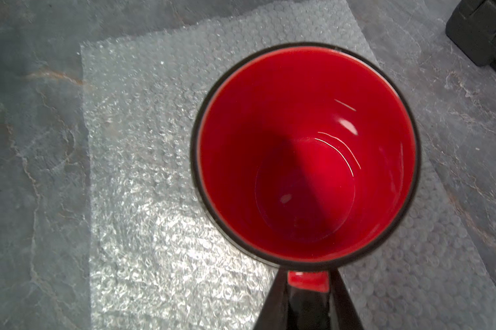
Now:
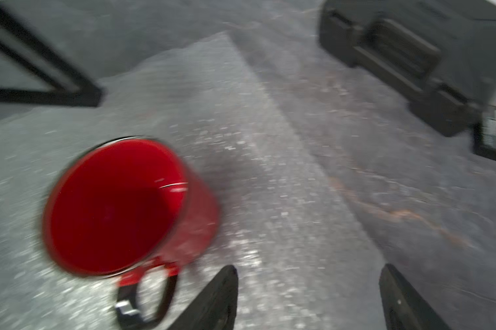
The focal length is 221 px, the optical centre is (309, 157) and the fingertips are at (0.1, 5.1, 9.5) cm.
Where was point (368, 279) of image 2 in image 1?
[482, 324]
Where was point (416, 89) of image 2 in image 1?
out of view
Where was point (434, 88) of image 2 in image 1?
out of view
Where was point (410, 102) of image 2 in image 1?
out of view
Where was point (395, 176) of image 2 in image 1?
out of view
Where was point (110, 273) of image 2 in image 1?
[257, 250]
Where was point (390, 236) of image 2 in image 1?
out of view
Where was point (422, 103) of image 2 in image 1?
out of view
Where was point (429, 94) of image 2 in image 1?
out of view
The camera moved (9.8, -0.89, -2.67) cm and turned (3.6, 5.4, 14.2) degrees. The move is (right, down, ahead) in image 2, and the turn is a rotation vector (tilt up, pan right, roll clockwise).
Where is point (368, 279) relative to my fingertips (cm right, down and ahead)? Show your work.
Same point in image 1: (482, 324)
Lens distortion: small
Corrected for the turn = (482, 324) rotated by (-3.6, -5.4, -14.2) degrees = (492, 288)
Disparity in x = 492 - 368 = 124 px
Pixels from centre = 492 - 309 = 183 px
Depth = (focal length * move right - pixels from centre * move ahead) / disparity = (221 * 9.8 - 183 * (-2.67)) / 124 = (2165.8 - (-488.61)) / 124 = 2654.41 / 124 = 21.4 cm
Right of the camera: about 5.7 cm
Down from the camera: about 11.0 cm
Offset = (right, down, depth) - fingertips = (5.7, 11.0, 21.4) - (0.1, 5.1, 9.5) = (5.6, 5.9, 11.9) cm
Between the fingers? no
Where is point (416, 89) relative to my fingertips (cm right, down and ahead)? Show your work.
Same point in image 1: out of view, so can't triangulate
Depth: about 27.1 cm
Right of the camera: about 13.2 cm
Down from the camera: about -7.8 cm
Offset = (right, down, depth) - fingertips = (13.2, -7.8, 27.1) - (0.1, 5.1, 9.5) = (13.1, -12.9, 17.6) cm
Between the fingers? no
